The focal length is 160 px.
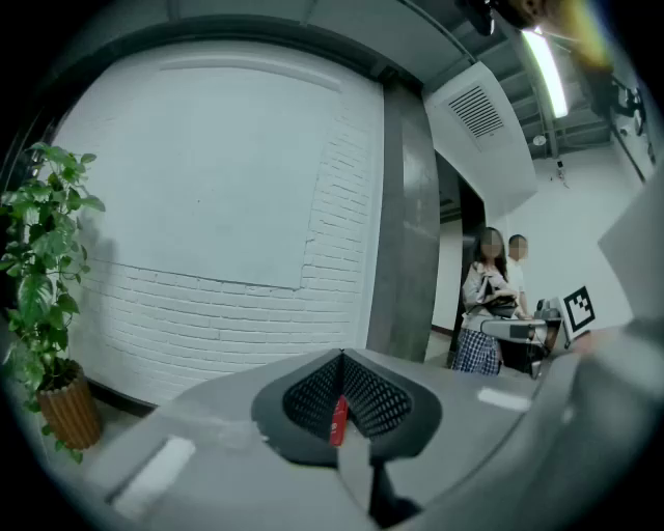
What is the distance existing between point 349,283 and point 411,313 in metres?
0.403

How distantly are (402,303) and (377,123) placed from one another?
1.331 metres

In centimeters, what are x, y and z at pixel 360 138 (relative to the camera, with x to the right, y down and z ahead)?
(19.8, -89.4, 91.0)

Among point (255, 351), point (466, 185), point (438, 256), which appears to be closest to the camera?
point (255, 351)

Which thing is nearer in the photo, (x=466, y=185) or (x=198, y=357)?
(x=198, y=357)

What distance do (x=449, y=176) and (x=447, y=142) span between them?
37.9 cm

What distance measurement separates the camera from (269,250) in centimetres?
75.5

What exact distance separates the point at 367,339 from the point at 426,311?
0.414 metres

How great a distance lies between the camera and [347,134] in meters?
0.873

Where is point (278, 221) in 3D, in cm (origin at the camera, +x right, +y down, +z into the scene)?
(-27.5, -22.8, 76.3)

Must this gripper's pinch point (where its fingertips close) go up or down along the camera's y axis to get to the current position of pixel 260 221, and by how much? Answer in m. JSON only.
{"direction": "up", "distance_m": 0.277}

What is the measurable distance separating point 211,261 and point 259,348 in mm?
523

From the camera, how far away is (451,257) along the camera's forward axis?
1.858 m

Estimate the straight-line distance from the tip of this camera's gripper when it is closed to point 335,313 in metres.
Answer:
0.824

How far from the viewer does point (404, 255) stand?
0.779 m

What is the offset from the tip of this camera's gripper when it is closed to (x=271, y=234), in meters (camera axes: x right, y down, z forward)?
(-0.316, -0.210, 0.645)

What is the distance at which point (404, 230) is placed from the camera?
77.6 cm

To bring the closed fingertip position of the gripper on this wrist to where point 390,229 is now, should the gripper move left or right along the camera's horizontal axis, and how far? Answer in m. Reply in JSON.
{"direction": "right", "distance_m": 0.329}

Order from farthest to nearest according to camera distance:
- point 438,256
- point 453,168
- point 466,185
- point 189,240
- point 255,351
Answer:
point 466,185 → point 453,168 → point 438,256 → point 255,351 → point 189,240

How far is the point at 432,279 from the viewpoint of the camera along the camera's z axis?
0.878 metres

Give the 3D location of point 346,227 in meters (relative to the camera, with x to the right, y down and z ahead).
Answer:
(0.081, -0.225, 0.901)

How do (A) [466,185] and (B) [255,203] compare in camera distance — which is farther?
(A) [466,185]

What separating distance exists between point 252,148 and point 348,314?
1.108 meters

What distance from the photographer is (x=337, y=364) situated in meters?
0.097

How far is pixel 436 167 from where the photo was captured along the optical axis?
35.36 inches

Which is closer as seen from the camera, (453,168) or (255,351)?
(255,351)

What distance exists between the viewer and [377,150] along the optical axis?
0.955 m
